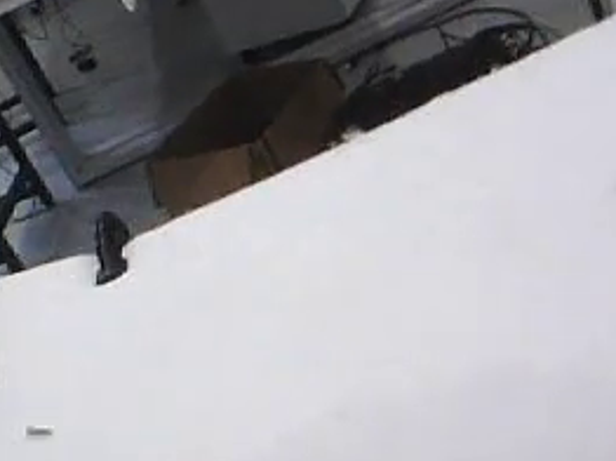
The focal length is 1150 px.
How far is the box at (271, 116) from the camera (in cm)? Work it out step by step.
Actual size ≈ 41.3 cm
Opposite edges: (151, 173), (338, 86)
Apparent size = √((338 - 151)² + (173 - 86)²) = 206 px
Depth = focal length · actual size / apparent size = 1150 · 41.3 / 206 = 230.6 cm
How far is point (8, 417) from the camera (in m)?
0.626
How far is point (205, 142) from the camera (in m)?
2.272
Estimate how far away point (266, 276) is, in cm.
63.4
